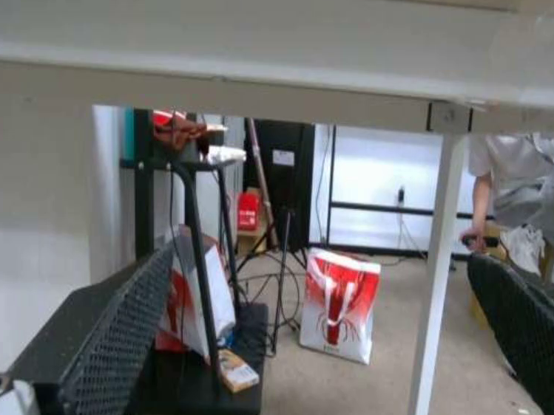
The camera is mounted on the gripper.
<question>Depth reading at the bag at (342, 283)? Use feet. Use a full sentence.</question>
<answer>The camera is separated from the bag at (342, 283) by 5 feet.</answer>
<question>Measure the width of the bag at (342, 283) from the image. Use feet. Use a full sentence.</question>
<answer>The real-world width of the bag at (342, 283) is close to 1 foot.</answer>
